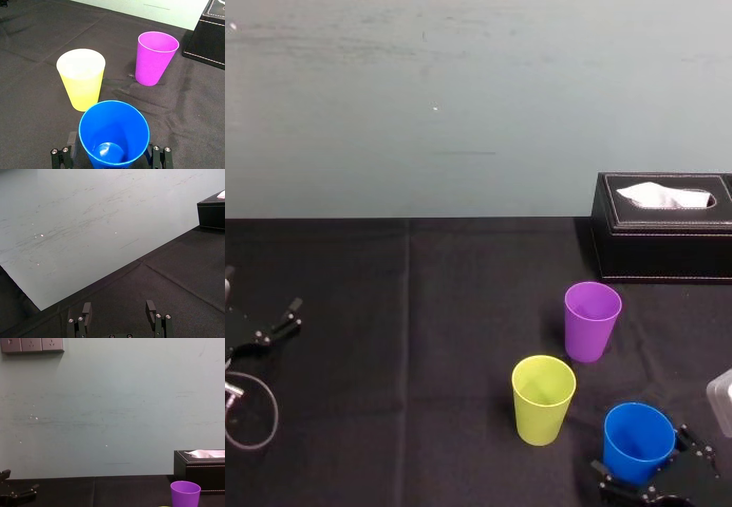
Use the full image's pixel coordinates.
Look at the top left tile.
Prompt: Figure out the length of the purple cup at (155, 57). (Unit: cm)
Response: 9.4

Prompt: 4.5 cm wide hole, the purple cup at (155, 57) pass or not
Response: no

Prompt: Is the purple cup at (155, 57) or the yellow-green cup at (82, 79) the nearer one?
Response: yellow-green cup

